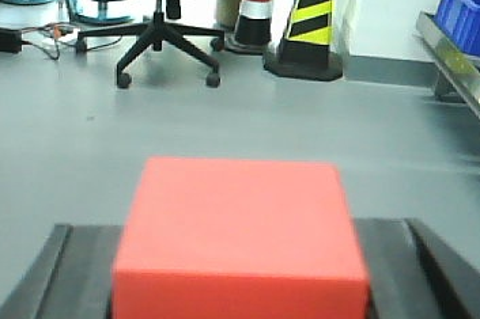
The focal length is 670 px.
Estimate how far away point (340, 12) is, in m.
2.98
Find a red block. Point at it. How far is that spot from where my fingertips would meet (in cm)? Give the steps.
Where the fingertips would meet: pixel (229, 249), depth: about 12.0 cm
Red block: pixel (242, 274), depth: about 8.5 cm
Ahead = object depth - fingertip depth = 8.5 - 12.0 = -3.5 cm
Right of the fingertips: about 0.2 cm
Down from the fingertips: about -0.6 cm
Straight-line distance = sqrt(ahead^2 + right^2 + down^2) = sqrt((-3.5)^2 + 0.2^2 + (-0.6)^2) = 3.6 cm
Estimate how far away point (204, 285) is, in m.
0.08
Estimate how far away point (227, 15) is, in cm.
323.4
